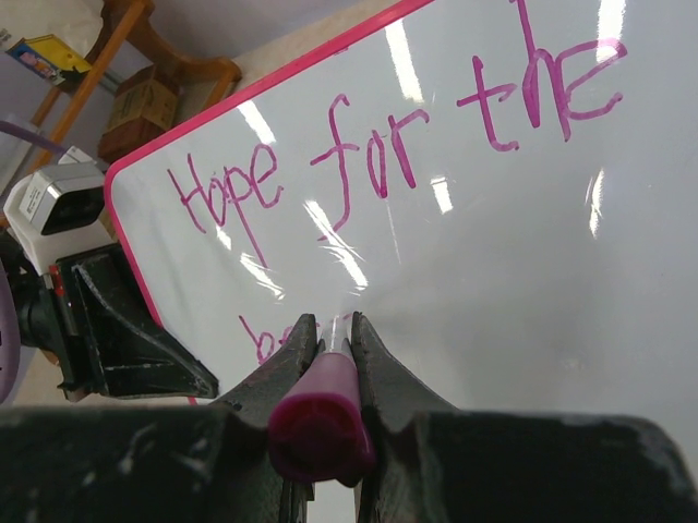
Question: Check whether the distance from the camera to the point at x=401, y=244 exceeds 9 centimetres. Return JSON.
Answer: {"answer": true}

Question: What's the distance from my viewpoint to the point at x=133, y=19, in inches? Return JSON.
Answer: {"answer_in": 22.4}

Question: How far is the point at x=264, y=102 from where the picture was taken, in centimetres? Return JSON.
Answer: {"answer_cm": 21.3}

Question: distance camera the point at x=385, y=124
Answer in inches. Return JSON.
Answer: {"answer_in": 7.5}

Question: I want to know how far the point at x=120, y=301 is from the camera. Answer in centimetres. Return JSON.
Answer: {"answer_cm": 28.8}

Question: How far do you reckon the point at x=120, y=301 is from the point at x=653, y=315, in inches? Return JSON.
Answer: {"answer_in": 11.8}

